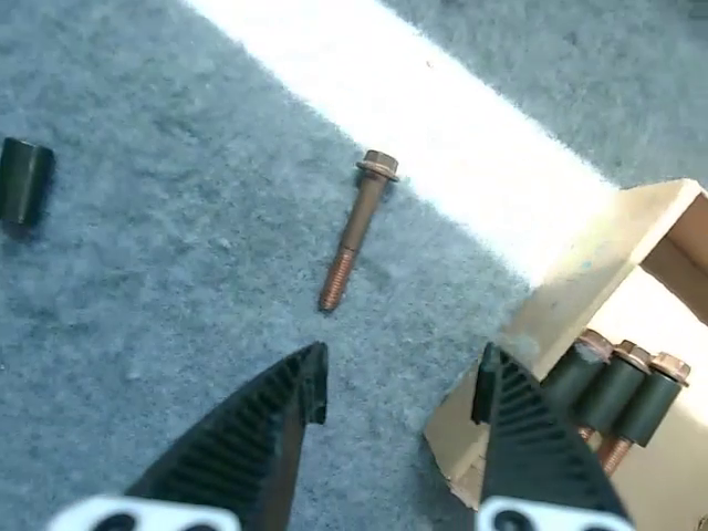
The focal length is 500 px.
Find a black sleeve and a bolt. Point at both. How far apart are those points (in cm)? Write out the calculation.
Black sleeve: at (23, 183), depth: about 20.5 cm
Bolt: at (356, 230), depth: about 22.2 cm
Difference in the image plane: about 13.7 cm
Depth difference = 22.2 - 20.5 = 1.7 cm
Distance = sqrt(difference in the image plane^2 + depth difference^2) = sqrt(13.7^2 + 1.7^2) = 13.8 cm
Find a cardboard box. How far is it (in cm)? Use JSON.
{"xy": [554, 322], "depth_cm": 20.3}
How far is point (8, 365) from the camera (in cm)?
22.0
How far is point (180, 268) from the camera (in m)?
0.23
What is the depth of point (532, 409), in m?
0.10
